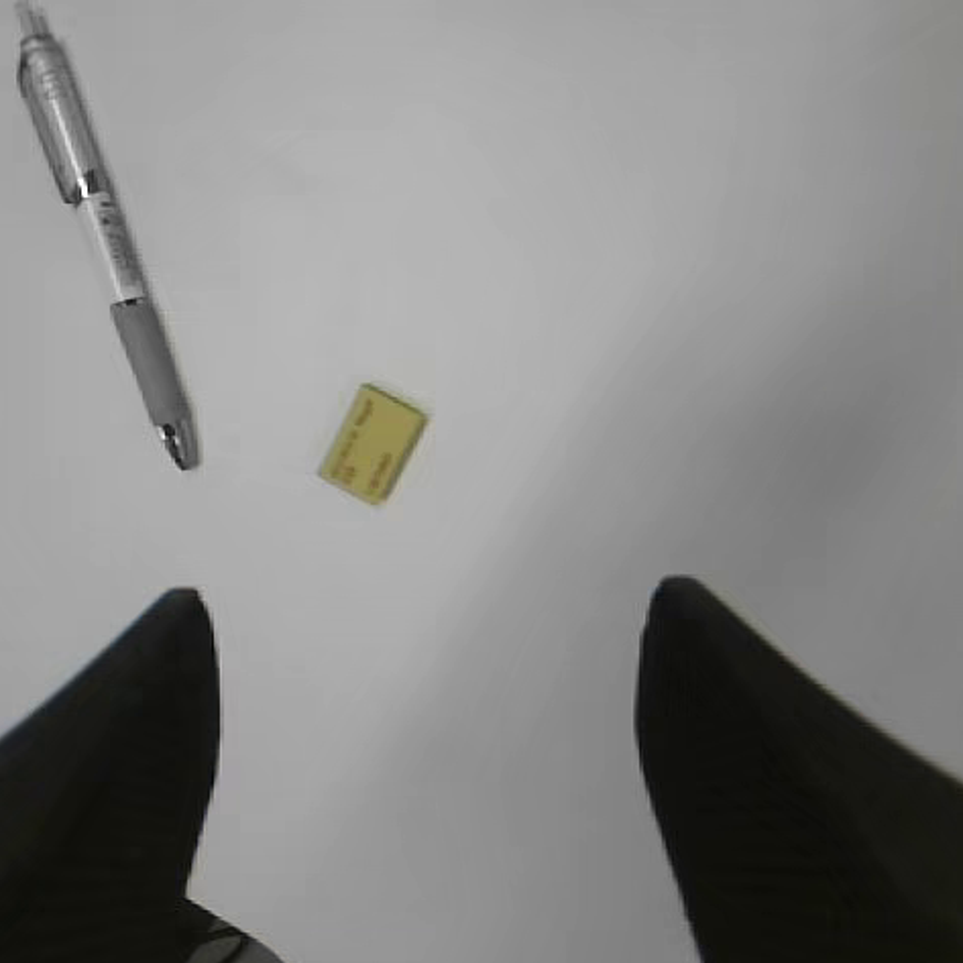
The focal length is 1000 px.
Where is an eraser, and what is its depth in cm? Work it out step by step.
Location: (379, 436)
Endpoints: (350, 491), (397, 397)
Apparent size = sqrt((397 - 350)^2 + (491 - 397)^2) = 105 px
Physical size ≈ 3.3 cm
Depth = focal length * physical size / apparent size = 1000 * 3.3 / 105 = 31.4 cm
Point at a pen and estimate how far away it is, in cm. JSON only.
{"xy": [49, 86], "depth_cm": 30.1}
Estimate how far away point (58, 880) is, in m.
0.073
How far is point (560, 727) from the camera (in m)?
0.322
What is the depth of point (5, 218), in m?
0.313
